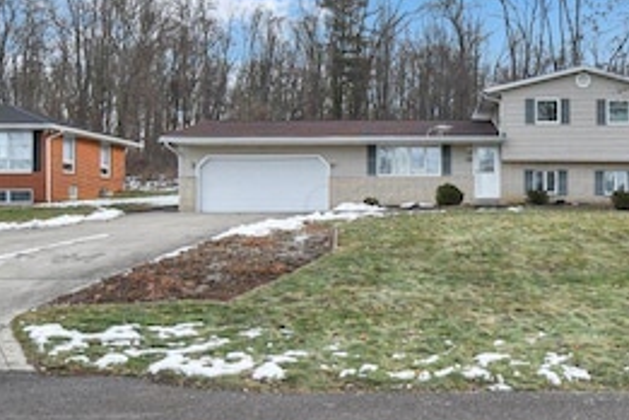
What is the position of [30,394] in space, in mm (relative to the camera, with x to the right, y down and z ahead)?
(-1999, 1337, 5814)

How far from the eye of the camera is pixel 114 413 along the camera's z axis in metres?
5.24

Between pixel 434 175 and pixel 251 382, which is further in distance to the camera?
pixel 434 175

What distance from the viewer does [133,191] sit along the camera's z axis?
43479 millimetres

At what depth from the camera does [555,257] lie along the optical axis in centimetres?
1192

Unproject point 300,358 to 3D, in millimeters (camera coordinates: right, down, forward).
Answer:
(-90, 1271, 6426)

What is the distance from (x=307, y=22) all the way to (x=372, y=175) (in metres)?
23.2

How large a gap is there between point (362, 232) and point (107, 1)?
39391 millimetres

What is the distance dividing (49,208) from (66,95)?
24001 millimetres

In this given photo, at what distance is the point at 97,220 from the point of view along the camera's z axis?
2311cm

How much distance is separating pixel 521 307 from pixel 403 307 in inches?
55.4

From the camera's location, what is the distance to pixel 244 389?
18.7 feet

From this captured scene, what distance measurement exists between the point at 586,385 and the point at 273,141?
22.7 meters

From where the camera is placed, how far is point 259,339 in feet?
23.5

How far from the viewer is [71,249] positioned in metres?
15.0

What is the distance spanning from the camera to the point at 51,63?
49749 mm

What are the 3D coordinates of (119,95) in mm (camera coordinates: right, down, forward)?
(-11990, -7295, 49827)

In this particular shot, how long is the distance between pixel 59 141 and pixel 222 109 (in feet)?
65.3

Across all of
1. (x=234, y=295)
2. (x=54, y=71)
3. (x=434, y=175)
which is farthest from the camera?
(x=54, y=71)

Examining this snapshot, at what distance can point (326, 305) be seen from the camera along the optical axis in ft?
28.4

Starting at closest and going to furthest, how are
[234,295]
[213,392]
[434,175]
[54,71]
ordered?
[213,392]
[234,295]
[434,175]
[54,71]

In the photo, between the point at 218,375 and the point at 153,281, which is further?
the point at 153,281
